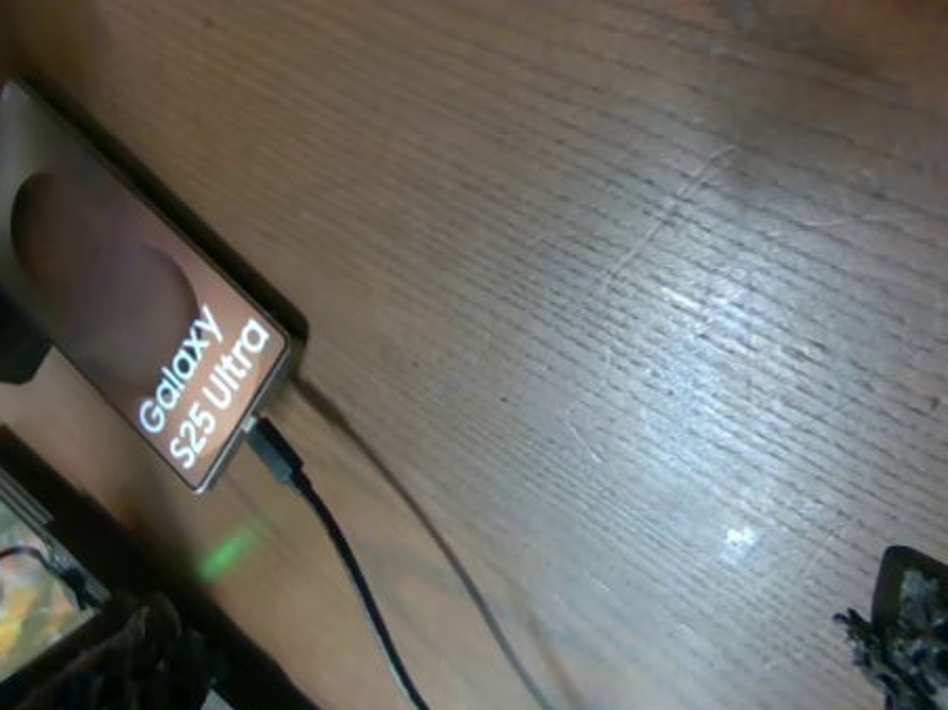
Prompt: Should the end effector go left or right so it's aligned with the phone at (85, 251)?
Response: The answer is left.

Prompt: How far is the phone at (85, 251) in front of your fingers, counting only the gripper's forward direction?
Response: Close to 18.3 cm.

